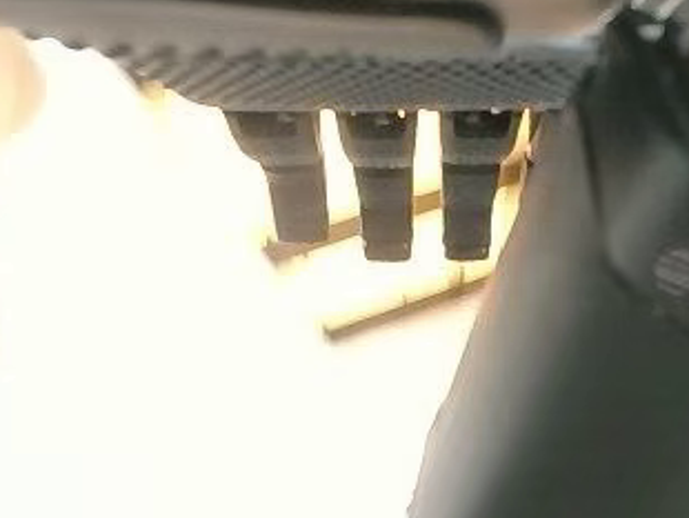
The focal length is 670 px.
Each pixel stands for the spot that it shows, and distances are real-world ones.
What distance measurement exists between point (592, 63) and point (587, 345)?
0.026m

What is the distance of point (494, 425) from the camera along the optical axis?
7.1cm

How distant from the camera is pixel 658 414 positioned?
58 mm

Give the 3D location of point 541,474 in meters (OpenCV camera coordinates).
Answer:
(0.021, 0.023, 0.068)

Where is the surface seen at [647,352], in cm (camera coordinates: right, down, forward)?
(2.7, 0.8, 5.7)

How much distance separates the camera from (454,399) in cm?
8.2

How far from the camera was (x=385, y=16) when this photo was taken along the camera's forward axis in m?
0.056

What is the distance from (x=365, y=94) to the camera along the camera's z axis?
0.252ft

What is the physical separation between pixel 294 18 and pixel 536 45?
0.021 metres

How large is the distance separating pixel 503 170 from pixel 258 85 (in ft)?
0.242

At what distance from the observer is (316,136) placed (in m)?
0.123

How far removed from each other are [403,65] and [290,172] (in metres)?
0.068

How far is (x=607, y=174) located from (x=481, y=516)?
1.68 inches

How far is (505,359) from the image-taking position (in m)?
0.069

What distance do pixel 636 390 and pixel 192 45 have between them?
2.04 inches

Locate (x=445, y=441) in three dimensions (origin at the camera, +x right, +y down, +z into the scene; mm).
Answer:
(12, 23, 81)

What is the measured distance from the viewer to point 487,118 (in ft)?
0.374

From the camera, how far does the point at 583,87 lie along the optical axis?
0.060 meters
